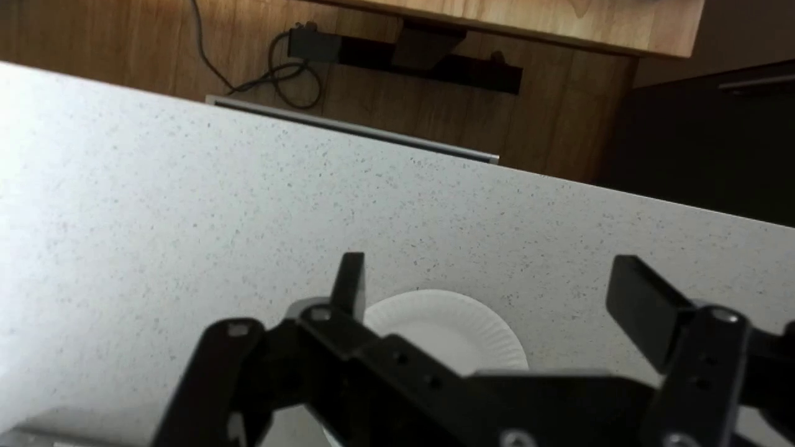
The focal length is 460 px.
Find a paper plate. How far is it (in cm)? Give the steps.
Location: (456, 329)
Endpoints: (387, 298), (528, 367)
Apparent size = sqrt((528 - 387)**2 + (367 - 298)**2) = 157 px
True size ~ 16.8 cm
Distance = focal length * true size / apparent size = 460 * 16.8 / 157 = 49.2 cm
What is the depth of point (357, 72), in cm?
135.7
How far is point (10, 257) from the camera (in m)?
0.447
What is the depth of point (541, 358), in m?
0.497
